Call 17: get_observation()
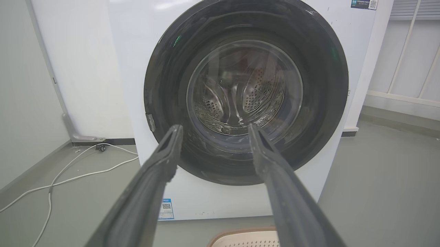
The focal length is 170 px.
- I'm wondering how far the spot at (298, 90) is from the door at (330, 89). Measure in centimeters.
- 7.5 cm
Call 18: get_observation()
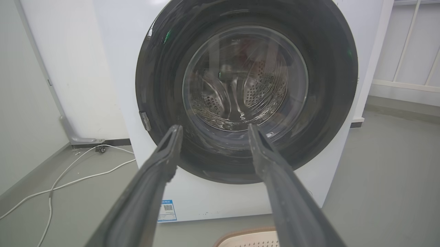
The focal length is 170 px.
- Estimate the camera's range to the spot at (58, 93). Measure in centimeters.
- 94.6 cm
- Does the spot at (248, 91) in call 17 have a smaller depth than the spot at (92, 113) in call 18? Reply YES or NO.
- YES
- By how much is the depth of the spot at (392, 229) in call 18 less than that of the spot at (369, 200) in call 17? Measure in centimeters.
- 16.8 cm
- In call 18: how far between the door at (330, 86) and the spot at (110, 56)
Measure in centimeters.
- 49.3 cm
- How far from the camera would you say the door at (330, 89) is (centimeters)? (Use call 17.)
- 40.1 cm
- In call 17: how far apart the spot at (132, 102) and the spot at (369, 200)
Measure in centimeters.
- 101.5 cm
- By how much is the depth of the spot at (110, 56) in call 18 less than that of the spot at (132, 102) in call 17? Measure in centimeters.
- 7.1 cm
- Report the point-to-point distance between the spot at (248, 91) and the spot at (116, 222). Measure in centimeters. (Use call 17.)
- 46.0 cm
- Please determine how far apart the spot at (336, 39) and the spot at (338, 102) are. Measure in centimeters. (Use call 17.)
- 14.7 cm
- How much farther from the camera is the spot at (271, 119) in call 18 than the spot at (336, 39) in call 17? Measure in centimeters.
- 14.2 cm
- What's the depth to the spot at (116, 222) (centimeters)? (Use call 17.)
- 5.6 cm
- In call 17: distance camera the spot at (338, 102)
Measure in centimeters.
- 40.9 cm
